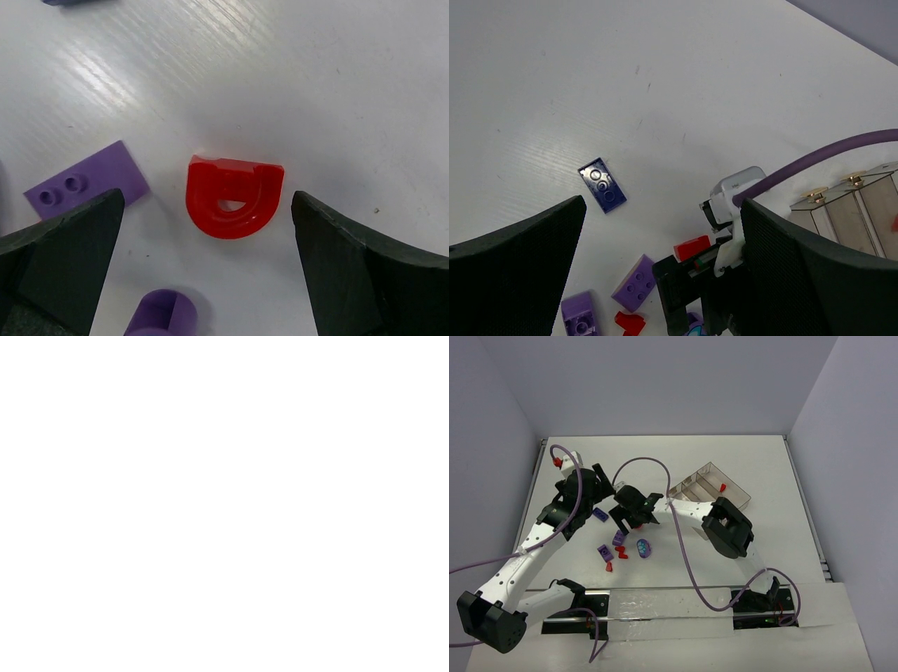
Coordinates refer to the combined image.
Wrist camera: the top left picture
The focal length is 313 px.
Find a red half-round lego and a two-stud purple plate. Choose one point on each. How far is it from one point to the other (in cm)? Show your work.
Red half-round lego: at (235, 196), depth ≈ 15.5 cm
Two-stud purple plate: at (86, 185), depth ≈ 15.3 cm
Offset in the image plane ≈ 7.3 cm
Depth offset = 15.5 − 15.3 = 0.2 cm
Total distance = √(offset in the image plane² + depth offset²) = √(7.3² + 0.2²) = 7.3 cm
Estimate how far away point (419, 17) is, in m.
0.142
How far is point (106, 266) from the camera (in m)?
0.130
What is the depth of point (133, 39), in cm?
15.2
